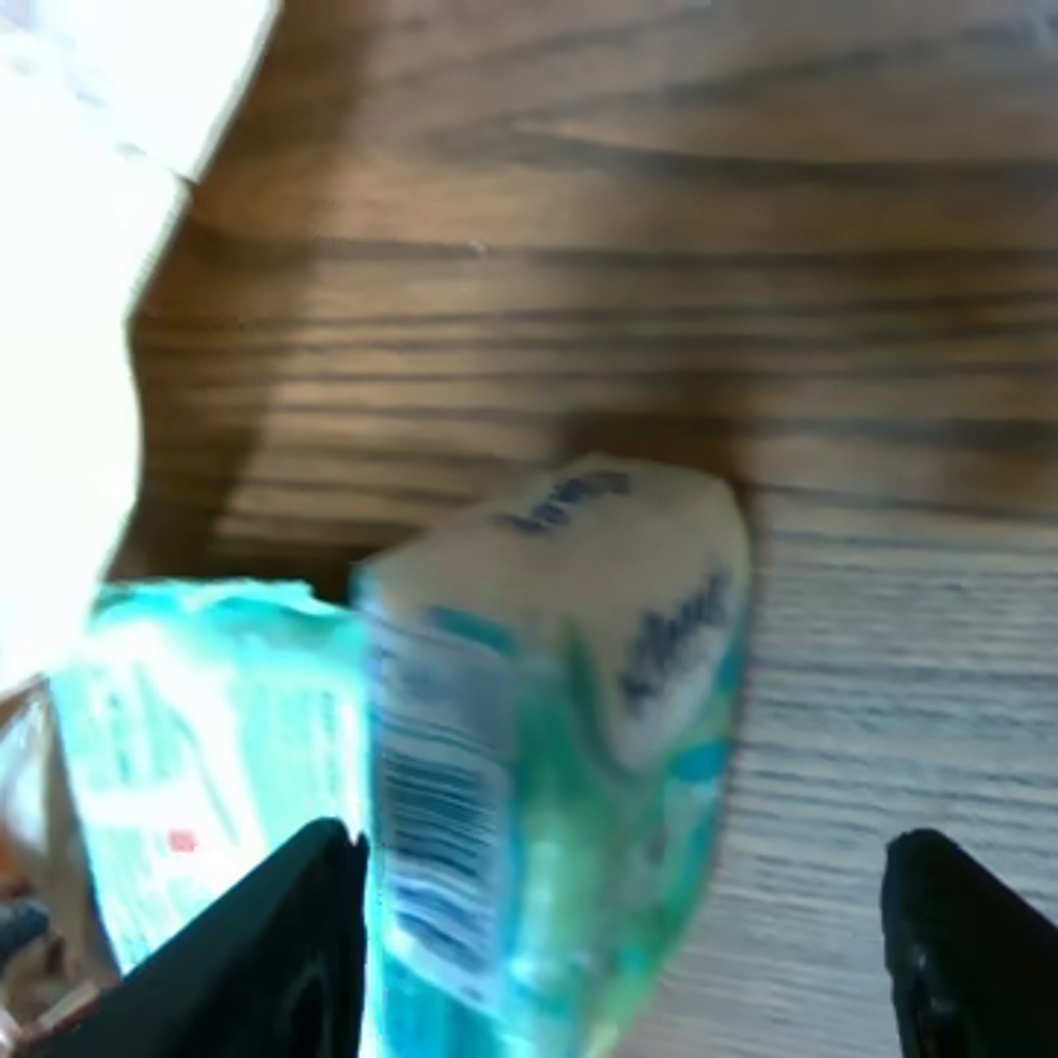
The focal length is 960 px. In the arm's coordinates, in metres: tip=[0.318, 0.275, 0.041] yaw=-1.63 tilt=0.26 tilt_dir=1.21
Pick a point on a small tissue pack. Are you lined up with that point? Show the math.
Small tissue pack: at (562, 706)
Where the gripper would land: (702, 750)
Gap right in the image ≈ -0.010 m
Gap up in the image ≈ 0.017 m
Image right, in the arm's axes = (cos(yaw), sin(yaw)) = (cos(-1.63), sin(-1.63)) = (-0.059, -0.998)
Image up, in the arm's axes = (-sin(yaw), cos(yaw)) = (0.998, -0.059)
Move = gap right × image right + gap up × image up = -0.010 × (-0.059, -0.998) + 0.017 × (0.998, -0.059) = (0.018, 0.009) m
Goal = tip + move = (0.318, 0.275) + (0.018, 0.009) = (0.336, 0.284) m
Length of the move = √(0.018² + 0.009²) = 0.02012 m
Lined up (within 0.02 m)? 0.02012 ≥ 0.02, so no
